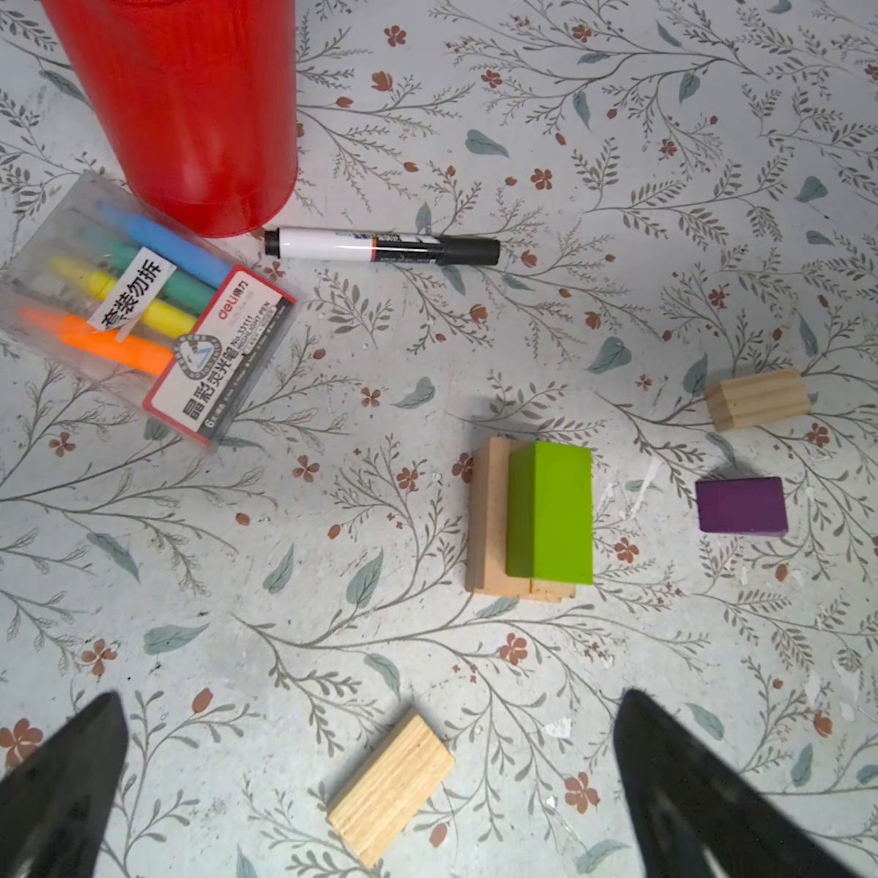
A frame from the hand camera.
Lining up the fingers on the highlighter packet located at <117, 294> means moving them 0.13 metres to the left and 0.03 metres up.
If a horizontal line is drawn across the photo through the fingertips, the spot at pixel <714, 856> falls below it.
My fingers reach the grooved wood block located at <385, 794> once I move 0.01 metres to the right, 0.16 metres down and 0.08 metres forward.
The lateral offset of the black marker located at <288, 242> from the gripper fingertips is 0.04 metres to the left.
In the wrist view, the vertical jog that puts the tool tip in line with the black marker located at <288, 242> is 0.05 metres up.
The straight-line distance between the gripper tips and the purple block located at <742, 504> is 0.30 metres.
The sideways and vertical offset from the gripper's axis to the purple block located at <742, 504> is 0.22 metres to the right and 0.08 metres down.
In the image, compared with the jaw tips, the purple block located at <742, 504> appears higher.
